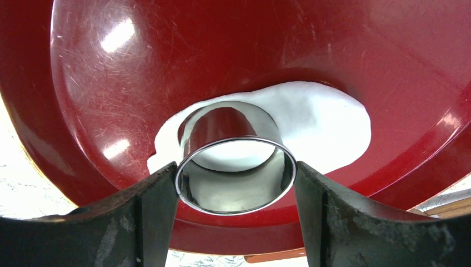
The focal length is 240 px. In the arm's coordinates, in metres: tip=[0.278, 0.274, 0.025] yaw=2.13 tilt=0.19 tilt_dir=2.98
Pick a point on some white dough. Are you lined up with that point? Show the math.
White dough: pixel (321, 118)
Where the gripper would land: (233, 146)
Error right in the picture: about 0.049 m
Error up in the picture: about 0.029 m
Picture right, in the arm's axes = (cos(yaw), sin(yaw)) = (cos(2.13), sin(2.13)) = (-0.531, 0.848)
Picture up, in the arm's axes = (-sin(yaw), cos(yaw)) = (-0.848, -0.531)
Move = error right * picture right + error up * picture up = 0.049 * (-0.531, 0.848) + 0.029 * (-0.848, -0.531) = (-0.051, 0.026) m
Goal = tip + move = (0.278, 0.274) + (-0.051, 0.026) = (0.227, 0.300) m
Distance to move = sqrt((-0.051)^2 + 0.026^2) = 0.057 m
Lined up (within 0.02 m)? 0.057 >= 0.02, so no
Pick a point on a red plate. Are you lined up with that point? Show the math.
Red plate: pixel (95, 84)
Where the gripper would land: (233, 146)
Error right in the picture: about -0.072 m
Error up in the picture: about 0.051 m
Picture right, in the arm's axes = (cos(yaw), sin(yaw)) = (cos(2.13), sin(2.13)) = (-0.531, 0.848)
Picture up, in the arm's axes = (-sin(yaw), cos(yaw)) = (-0.848, -0.531)
Move = error right * picture right + error up * picture up = -0.072 * (-0.531, 0.848) + 0.051 * (-0.848, -0.531) = (-0.005, -0.088) m
Goal = tip + move = (0.278, 0.274) + (-0.005, -0.088) = (0.273, 0.186) m
Distance to move = sqrt((-0.005)^2 + (-0.088)^2) = 0.088 m
Lined up (within 0.02 m)? 0.088 >= 0.02, so no
